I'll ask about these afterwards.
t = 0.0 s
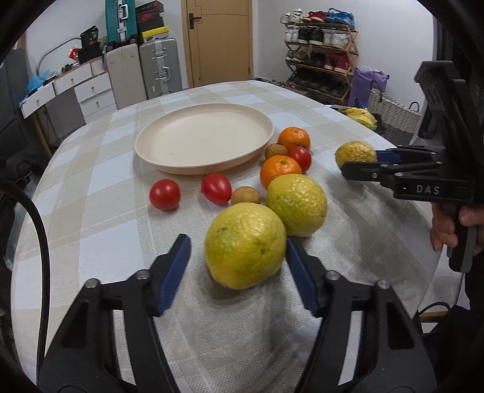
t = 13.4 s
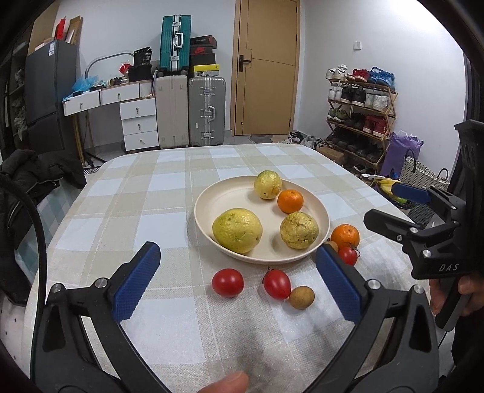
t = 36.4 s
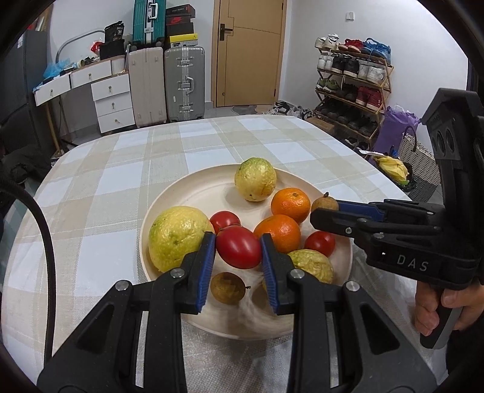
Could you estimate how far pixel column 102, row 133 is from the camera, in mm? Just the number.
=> 1557
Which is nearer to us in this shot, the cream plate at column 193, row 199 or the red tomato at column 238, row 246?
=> red tomato
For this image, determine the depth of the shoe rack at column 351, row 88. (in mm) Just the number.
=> 1322
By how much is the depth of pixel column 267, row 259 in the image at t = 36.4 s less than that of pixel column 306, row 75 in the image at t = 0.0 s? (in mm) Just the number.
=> 1616
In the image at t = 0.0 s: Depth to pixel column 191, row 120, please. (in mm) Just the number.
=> 361
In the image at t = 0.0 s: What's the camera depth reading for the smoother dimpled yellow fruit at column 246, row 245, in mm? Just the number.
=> 105
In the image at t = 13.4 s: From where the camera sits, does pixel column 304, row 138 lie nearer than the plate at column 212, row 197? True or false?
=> False
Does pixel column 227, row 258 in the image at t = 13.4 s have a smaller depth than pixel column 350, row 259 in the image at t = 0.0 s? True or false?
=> False
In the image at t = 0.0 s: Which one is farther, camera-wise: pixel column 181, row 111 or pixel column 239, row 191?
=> pixel column 181, row 111
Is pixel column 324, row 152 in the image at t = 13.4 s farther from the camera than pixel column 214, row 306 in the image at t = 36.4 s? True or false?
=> True
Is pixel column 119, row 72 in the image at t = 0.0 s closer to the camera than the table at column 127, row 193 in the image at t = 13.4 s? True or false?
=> False
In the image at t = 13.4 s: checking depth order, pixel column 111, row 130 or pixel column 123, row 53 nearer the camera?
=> pixel column 123, row 53
